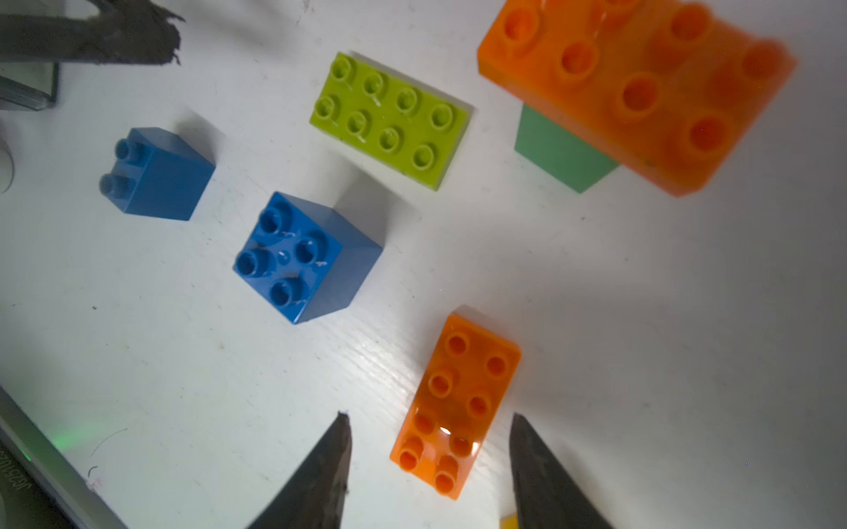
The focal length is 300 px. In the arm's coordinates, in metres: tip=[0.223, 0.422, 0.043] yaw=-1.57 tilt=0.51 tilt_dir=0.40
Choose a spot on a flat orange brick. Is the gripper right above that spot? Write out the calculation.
Flat orange brick: pixel (455, 405)
Spot straight below the gripper: (438, 400)
Error right in the picture ≈ 0.007 m
Error up in the picture ≈ -0.001 m
Picture right, in the arm's axes = (cos(yaw), sin(yaw)) = (cos(-1.57), sin(-1.57)) = (0.001, -1.000)
Picture up, in the arm's axes = (-sin(yaw), cos(yaw)) = (1.000, 0.001)
Move = error right × picture right + error up × picture up = 0.007 × (0.001, -1.000) + (-0.001) × (1.000, 0.001) = (-0.001, -0.007) m
Target = tip + move = (0.223, 0.422) + (-0.001, -0.007) = (0.222, 0.415) m
Length of the move = √((-0.001)² + (-0.007)²) = 0.007 m
Lined up (within 0.02 m)? 0.007 < 0.02, so yes
